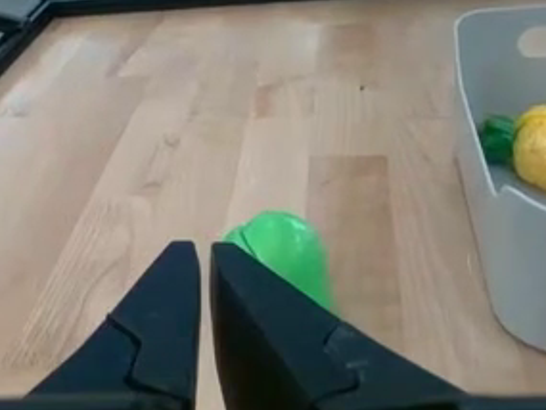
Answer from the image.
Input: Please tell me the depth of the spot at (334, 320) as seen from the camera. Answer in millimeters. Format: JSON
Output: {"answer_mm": 79}
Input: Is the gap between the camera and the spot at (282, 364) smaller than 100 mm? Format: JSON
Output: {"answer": true}
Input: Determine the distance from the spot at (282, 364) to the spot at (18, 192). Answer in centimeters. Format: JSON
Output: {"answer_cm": 38.4}
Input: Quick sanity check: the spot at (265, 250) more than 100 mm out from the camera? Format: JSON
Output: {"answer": true}
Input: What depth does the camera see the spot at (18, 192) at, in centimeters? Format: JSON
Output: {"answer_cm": 40.8}
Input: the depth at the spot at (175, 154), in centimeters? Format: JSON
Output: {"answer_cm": 43.2}
